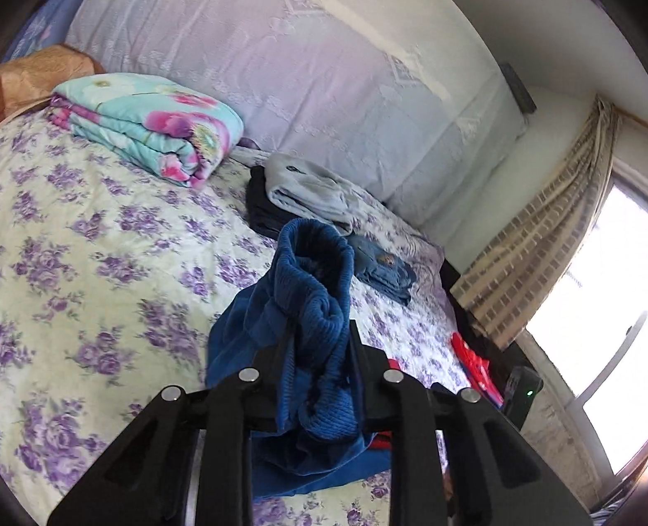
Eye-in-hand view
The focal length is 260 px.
Estimate the distance from the camera to the surface at x=292, y=299.
0.112 metres
Estimate the distance from the camera to the surface at x=204, y=242.
0.338 metres
Estimate the distance from the camera to the surface at x=528, y=256.
0.793 metres
Estimate the distance from the camera to the surface at x=453, y=223.
1.130 metres
Estimate the distance from the camera to the surface at x=472, y=225.
1.100 metres
Estimate the distance from the camera to the surface at x=331, y=82.
0.684 metres
